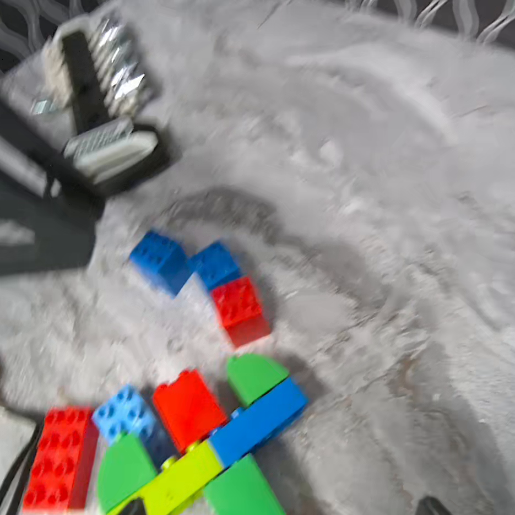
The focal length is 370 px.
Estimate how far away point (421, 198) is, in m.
0.34
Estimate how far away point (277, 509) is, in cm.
20.9
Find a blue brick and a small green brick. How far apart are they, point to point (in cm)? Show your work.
Blue brick: at (158, 255), depth ≈ 29.3 cm
Small green brick: at (239, 494), depth ≈ 21.1 cm
Offset in the image plane ≈ 15.6 cm
Depth offset = 29.3 - 21.1 = 8.2 cm
Distance = sqrt(offset in the image plane^2 + depth offset^2) = sqrt(15.6^2 + 8.2^2) = 17.6 cm
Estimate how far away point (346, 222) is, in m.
0.34
